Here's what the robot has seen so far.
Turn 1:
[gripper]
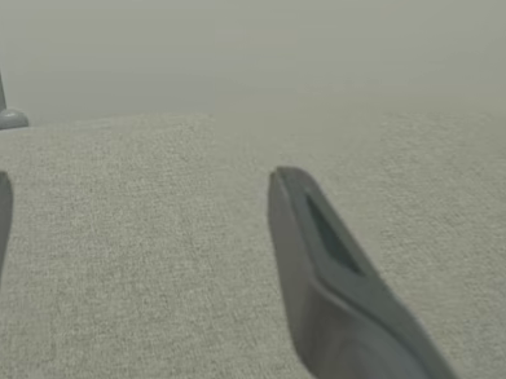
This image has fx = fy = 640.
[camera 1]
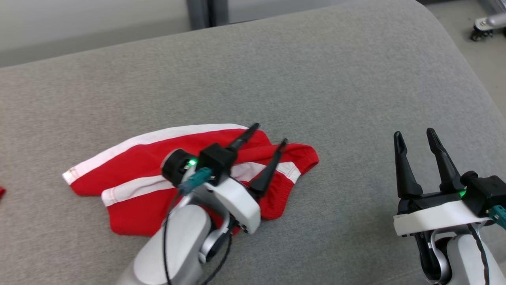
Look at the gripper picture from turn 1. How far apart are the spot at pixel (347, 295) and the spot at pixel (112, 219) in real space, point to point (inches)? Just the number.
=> 9.9
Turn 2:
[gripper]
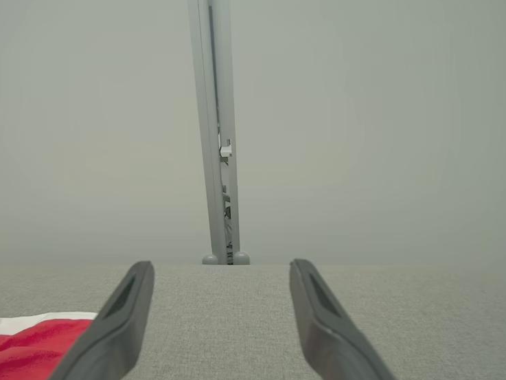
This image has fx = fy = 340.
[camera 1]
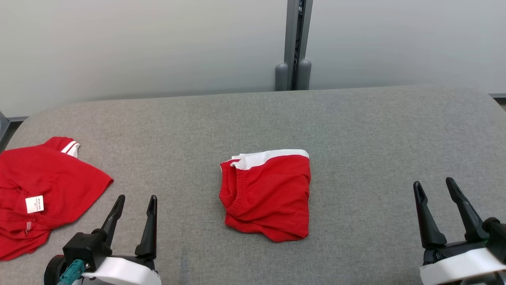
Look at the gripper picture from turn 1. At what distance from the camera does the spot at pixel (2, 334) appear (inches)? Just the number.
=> 9.8
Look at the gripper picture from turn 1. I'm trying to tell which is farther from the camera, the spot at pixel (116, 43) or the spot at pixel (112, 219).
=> spot at pixel (116, 43)
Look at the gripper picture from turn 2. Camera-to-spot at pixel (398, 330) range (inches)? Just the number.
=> 13.3
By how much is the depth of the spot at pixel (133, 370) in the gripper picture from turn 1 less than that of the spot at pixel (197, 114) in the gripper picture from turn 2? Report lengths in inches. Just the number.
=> 18.3
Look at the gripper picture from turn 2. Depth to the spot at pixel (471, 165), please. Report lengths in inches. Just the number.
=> 28.2
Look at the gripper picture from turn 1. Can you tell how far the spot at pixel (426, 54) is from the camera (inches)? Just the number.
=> 31.4
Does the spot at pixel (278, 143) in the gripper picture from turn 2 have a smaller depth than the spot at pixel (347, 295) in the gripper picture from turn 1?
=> no
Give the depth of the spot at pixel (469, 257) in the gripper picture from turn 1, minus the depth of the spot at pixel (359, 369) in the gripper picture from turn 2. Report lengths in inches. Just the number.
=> 9.7
